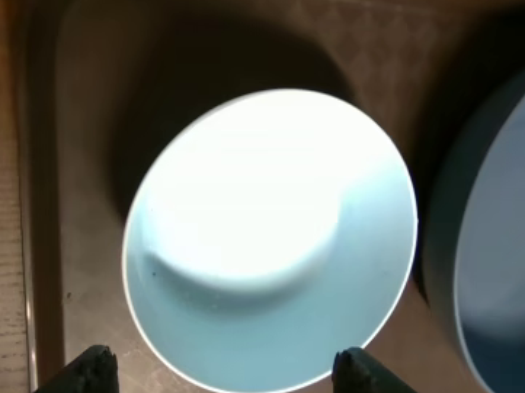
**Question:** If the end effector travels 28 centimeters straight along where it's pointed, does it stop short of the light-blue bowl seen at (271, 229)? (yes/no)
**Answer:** No.

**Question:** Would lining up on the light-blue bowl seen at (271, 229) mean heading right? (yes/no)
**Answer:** Yes.

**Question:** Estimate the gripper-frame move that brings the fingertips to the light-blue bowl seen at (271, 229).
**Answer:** Right by 2.2 centimeters; down by 3.7 centimeters; forward by 12.6 centimeters.

